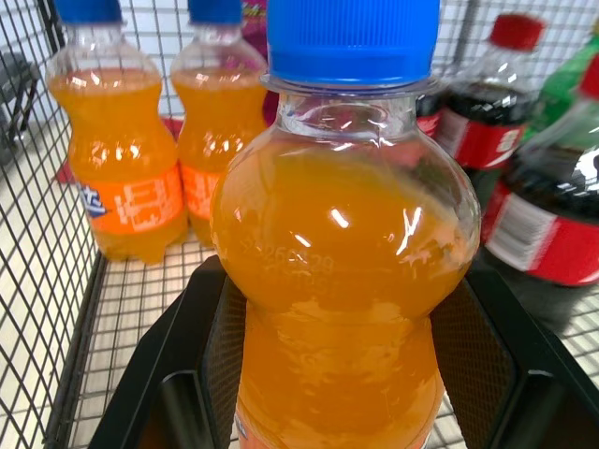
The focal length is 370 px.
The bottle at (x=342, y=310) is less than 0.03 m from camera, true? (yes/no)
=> no
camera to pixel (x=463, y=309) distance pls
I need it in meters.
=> Around 0.074 m.
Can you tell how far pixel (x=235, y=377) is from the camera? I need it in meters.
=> I'd say 0.081 m.
